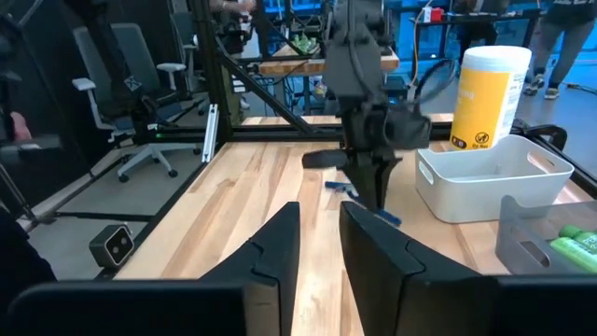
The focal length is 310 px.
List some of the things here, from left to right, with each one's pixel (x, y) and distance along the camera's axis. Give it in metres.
1. black cube camera: [110, 248], 0.416 m
2. gray office chair: [131, 42], 2.185 m
3. gray office chair: [183, 23], 3.071 m
4. white plastic bin: [457, 187], 0.426 m
5. yellow wipes canister: [492, 77], 0.536 m
6. gray plastic bin: [524, 235], 0.338 m
7. green bottle: [574, 251], 0.365 m

